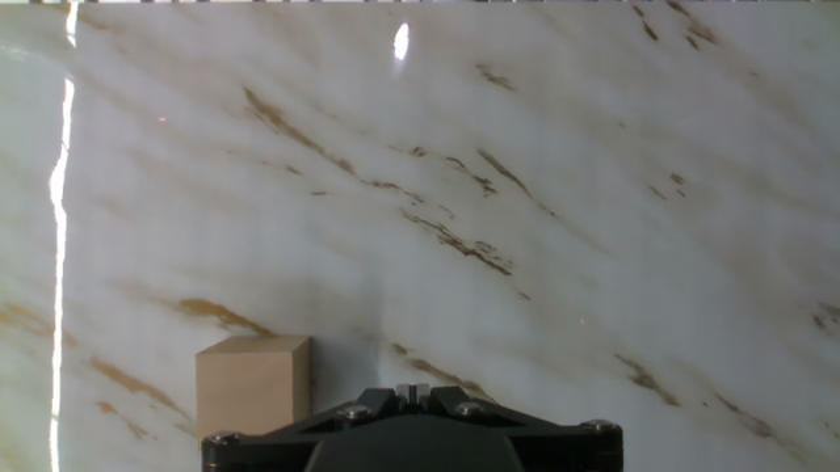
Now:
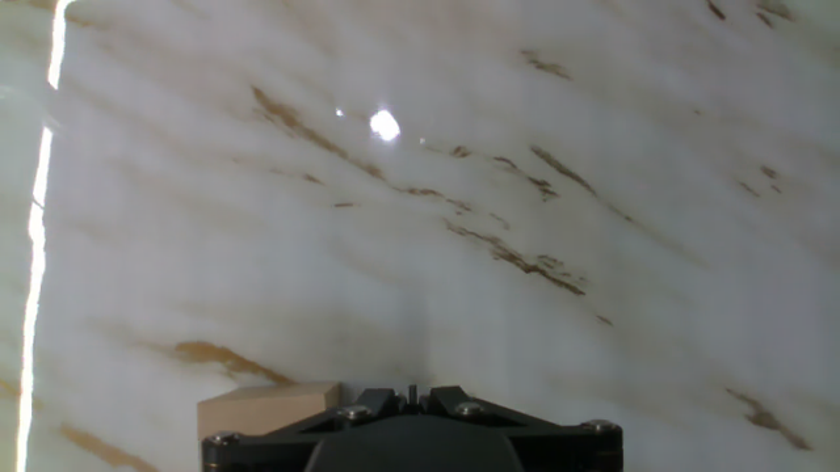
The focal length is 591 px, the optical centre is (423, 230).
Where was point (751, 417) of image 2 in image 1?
[634, 378]
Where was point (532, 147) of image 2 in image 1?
[478, 150]
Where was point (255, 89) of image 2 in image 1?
[247, 91]
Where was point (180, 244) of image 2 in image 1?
[183, 220]
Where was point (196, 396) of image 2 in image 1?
[195, 344]
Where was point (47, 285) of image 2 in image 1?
[76, 248]
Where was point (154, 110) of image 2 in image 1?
[159, 104]
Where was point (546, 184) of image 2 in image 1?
[488, 182]
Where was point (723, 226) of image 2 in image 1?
[631, 224]
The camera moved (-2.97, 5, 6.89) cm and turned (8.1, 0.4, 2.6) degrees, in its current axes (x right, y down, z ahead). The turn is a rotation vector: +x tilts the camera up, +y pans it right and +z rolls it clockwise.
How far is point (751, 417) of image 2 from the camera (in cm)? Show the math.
In image 1: (634, 378)
Lens distortion: small
Corrected for the turn = (634, 378) rotated by (-8.1, -0.4, -2.6) degrees = (648, 460)
Parallax in x = 648 − 751 = -103 px
Pixels from centre = 648 − 423 = 225 px
Depth = (focal length × move right − pixels from centre × move ahead) / parallax = (591 × (-2.97) − 225 × 6.89) / (-103) = (-1755.27 − 1550.25) / (-103) = -3305.52 / (-103) = 32.1 cm
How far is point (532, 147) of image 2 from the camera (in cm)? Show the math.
In image 1: (478, 150)
Lens distortion: small
Corrected for the turn = (478, 150) rotated by (-8.1, -0.4, -2.6) degrees = (472, 232)
Parallax in y = 232 − 147 = 85 px
Pixels from centre = 232 − 230 = 2 px
Depth = (focal length × move down − pixels from centre × move ahead) / parallax = (591 × 5 − 2 × 6.89) / 85 = (2955 − 13.78) / 85 = 2941.22 / 85 = 34.6 cm
